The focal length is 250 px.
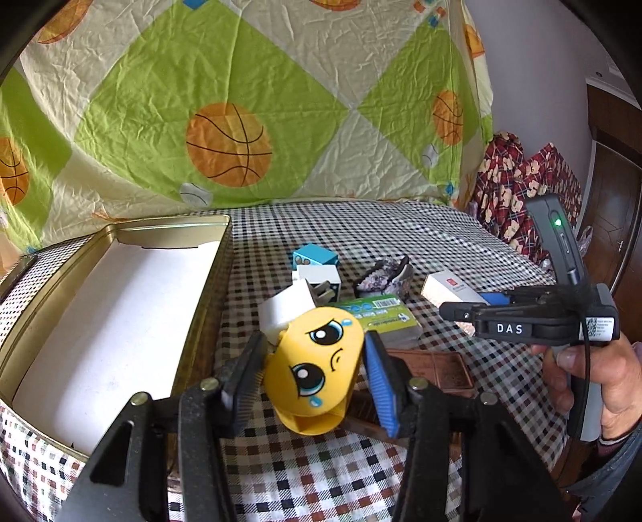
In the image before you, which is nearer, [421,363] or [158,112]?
[421,363]

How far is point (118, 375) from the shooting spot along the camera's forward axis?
130 mm

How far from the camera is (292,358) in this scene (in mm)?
104

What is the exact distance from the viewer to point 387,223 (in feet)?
1.471

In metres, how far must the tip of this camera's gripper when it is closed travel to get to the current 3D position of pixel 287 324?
0.048

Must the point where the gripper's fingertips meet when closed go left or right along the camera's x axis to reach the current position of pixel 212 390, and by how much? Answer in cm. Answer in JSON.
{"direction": "left", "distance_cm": 3.3}

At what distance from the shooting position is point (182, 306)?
0.206m

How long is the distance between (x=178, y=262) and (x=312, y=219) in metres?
0.241

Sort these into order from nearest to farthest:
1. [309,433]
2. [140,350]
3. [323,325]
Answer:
[309,433] < [323,325] < [140,350]

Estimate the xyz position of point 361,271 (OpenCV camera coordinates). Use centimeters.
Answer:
(5.8, -0.3, 29.5)

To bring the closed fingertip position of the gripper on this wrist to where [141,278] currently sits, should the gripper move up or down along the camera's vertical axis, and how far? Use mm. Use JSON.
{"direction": "up", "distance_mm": 30}

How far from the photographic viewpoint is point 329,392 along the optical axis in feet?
0.295

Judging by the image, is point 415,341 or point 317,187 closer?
point 415,341

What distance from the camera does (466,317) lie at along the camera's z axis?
18.5 centimetres

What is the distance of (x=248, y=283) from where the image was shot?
258 millimetres

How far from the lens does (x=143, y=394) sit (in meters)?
0.063

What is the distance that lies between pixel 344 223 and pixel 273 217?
12.8 cm

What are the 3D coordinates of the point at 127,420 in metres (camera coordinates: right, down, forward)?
(-0.058, 0.045, 0.049)

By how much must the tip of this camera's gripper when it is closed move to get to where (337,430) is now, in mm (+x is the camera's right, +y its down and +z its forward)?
(15, 63, 1)

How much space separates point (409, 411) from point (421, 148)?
24.33 inches

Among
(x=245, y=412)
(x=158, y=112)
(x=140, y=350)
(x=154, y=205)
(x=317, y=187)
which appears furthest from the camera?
(x=317, y=187)

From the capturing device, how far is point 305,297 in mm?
182

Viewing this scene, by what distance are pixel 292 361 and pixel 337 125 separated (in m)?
0.458

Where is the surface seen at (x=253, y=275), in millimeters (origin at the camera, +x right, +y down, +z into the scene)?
(-68, 1, 272)

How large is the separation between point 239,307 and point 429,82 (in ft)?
2.113

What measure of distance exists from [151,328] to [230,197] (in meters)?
0.320

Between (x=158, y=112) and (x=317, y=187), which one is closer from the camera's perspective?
(x=158, y=112)
